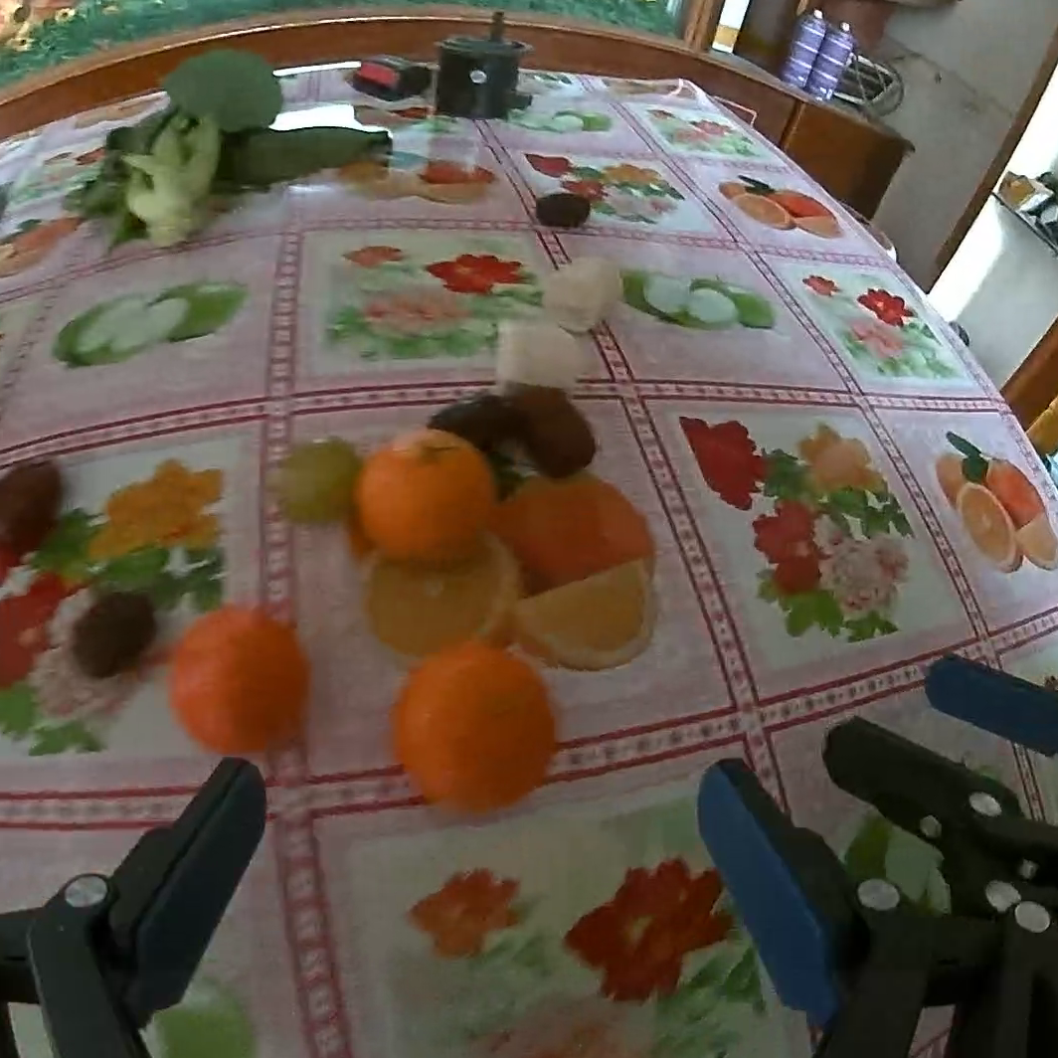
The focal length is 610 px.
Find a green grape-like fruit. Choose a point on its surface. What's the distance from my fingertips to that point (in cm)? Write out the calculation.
Where the fingertips would meet: at (479, 756), depth ~ 13.1 cm
Green grape-like fruit: at (315, 480), depth ~ 15.5 cm
Ahead = object depth - fingertip depth = 15.5 - 13.1 = 2.4 cm
Right of the fingertips ~ -4.3 cm
Down from the fingertips ~ -6.5 cm
Straight-line distance = sqrt(ahead**2 + right**2 + down**2) = sqrt(2.4**2 + (-4.3)**2 + (-6.5)**2) = 8.2 cm
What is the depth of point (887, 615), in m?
0.18
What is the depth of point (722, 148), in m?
0.35
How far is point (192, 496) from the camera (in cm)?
16.8
